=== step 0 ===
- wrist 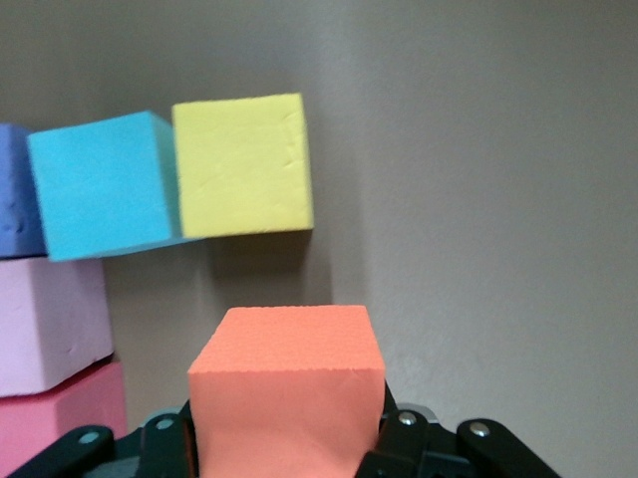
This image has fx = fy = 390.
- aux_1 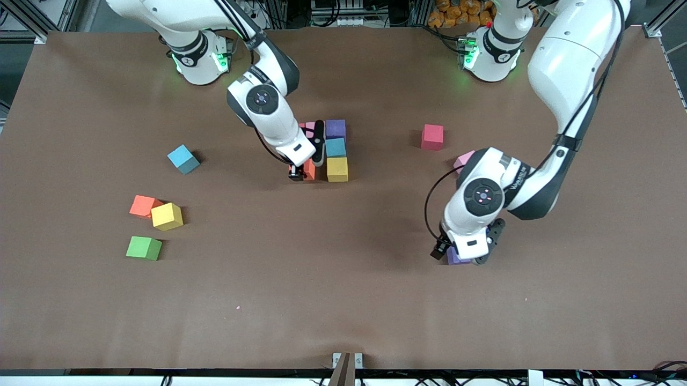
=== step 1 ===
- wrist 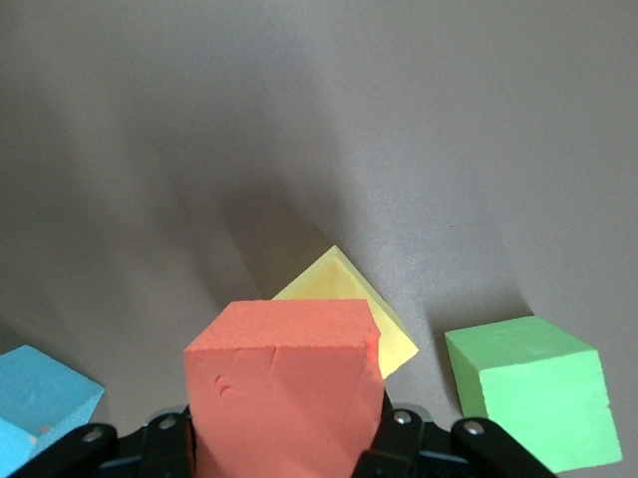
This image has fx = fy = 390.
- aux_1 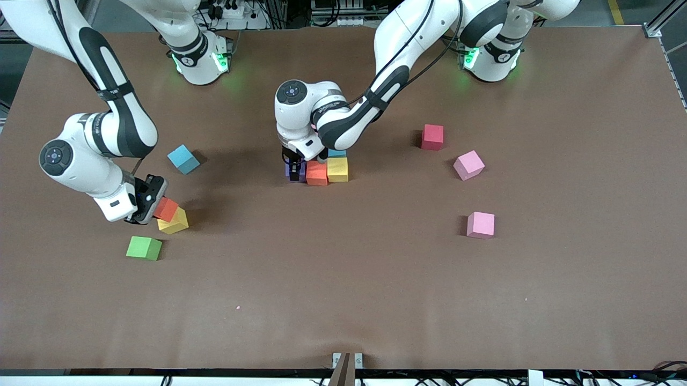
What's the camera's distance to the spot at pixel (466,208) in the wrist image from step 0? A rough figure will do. It's 231 mm away.
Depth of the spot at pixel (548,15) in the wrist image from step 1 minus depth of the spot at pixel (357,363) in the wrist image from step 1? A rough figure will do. It's 116 mm deeper.
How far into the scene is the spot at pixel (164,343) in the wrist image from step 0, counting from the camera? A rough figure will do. Looks like 234 mm.
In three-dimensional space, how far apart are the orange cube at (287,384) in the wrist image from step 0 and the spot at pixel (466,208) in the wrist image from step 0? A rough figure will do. Roughly 164 mm.
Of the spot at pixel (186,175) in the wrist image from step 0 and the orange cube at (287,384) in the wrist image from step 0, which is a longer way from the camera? The spot at pixel (186,175) in the wrist image from step 0, I'd say.
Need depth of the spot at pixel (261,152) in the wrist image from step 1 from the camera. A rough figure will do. About 238 mm.
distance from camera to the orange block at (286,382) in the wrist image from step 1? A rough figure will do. 110 mm from the camera.
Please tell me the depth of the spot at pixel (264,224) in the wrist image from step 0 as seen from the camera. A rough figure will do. The depth is 174 mm.
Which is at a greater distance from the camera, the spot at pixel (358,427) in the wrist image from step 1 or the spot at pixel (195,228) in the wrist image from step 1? Farther: the spot at pixel (195,228) in the wrist image from step 1
